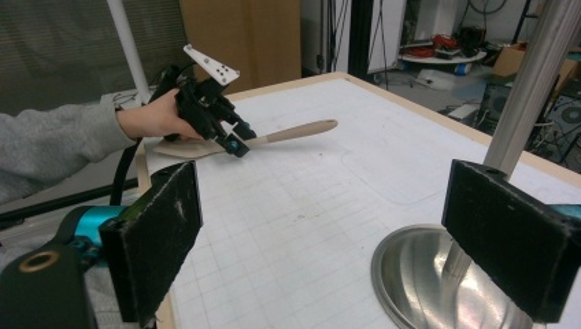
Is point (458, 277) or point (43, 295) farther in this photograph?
point (458, 277)

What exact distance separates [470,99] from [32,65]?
136.41 inches

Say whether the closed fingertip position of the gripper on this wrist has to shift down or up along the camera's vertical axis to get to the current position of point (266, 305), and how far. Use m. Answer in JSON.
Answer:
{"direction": "down", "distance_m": 0.123}

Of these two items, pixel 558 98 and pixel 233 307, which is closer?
pixel 233 307

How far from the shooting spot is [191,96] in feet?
1.455

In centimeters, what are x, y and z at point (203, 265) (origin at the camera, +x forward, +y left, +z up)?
(31.4, 9.2, -10.7)

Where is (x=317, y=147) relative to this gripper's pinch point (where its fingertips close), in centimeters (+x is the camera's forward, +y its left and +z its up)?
(39.3, -3.7, 3.5)

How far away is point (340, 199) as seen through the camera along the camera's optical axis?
393mm

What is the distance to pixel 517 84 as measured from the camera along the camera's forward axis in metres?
0.179

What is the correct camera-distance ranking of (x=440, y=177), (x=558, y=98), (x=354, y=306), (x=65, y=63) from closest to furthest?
1. (x=354, y=306)
2. (x=440, y=177)
3. (x=558, y=98)
4. (x=65, y=63)

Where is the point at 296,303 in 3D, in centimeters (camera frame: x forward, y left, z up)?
(27.3, -0.6, -12.8)

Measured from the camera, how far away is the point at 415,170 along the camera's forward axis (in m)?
0.436

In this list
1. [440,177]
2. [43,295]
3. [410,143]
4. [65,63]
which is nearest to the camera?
[43,295]

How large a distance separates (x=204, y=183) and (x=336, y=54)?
6.629 feet

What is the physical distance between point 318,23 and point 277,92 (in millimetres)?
2008

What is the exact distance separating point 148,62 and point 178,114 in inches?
93.53

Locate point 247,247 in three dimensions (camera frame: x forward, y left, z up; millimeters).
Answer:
(333, 48, -93)

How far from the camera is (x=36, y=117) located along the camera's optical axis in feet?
1.362

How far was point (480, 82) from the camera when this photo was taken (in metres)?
2.890

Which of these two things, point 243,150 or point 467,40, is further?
point 467,40

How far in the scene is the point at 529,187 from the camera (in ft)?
1.288

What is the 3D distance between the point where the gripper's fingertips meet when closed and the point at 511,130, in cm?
15.5

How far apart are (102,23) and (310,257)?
261.9cm

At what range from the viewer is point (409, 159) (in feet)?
1.517

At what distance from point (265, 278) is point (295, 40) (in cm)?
220.4

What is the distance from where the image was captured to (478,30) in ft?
10.547

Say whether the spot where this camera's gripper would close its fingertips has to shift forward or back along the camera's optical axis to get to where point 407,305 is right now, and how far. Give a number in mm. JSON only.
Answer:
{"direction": "forward", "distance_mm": 150}
